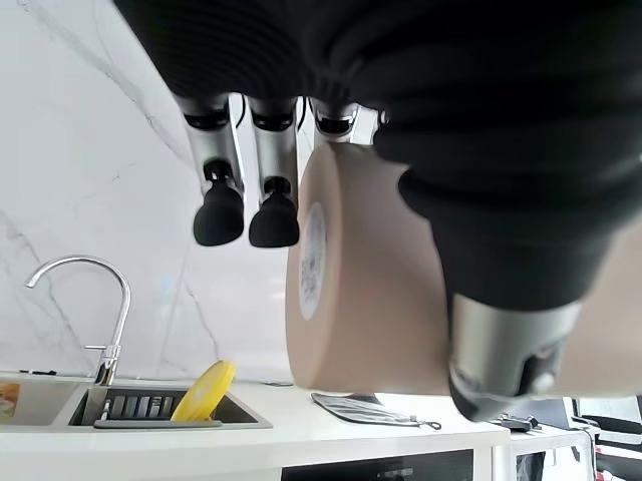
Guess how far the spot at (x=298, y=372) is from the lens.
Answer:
about 11.9 centimeters
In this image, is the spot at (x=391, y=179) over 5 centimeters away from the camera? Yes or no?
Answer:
yes
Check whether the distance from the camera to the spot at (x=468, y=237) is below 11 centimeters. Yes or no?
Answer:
yes
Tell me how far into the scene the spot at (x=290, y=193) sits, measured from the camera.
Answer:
about 12.7 centimeters
